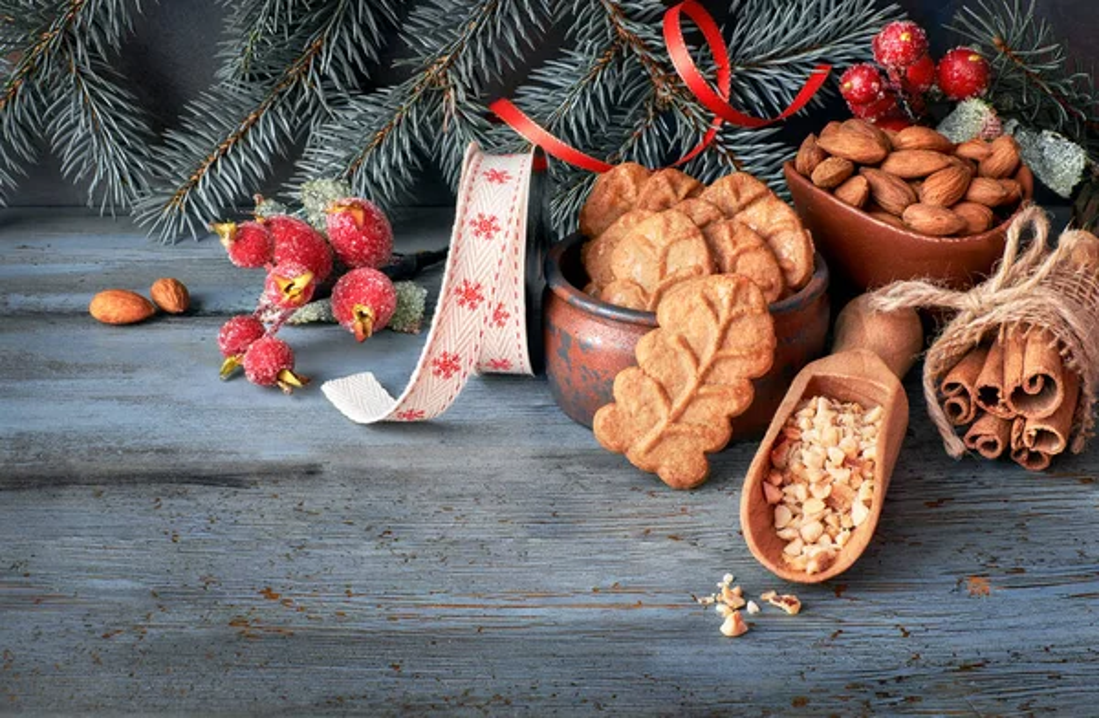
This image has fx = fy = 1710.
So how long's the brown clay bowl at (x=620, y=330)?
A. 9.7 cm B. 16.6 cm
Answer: A.
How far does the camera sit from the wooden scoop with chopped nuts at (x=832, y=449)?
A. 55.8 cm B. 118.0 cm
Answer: A.
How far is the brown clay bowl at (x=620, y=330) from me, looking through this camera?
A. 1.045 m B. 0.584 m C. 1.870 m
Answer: B.
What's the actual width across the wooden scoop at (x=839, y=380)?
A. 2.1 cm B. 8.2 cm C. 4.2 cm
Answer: C.
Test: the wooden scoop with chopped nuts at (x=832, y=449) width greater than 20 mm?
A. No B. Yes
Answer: B.
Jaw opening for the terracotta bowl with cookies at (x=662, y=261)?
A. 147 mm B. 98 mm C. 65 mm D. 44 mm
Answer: B.
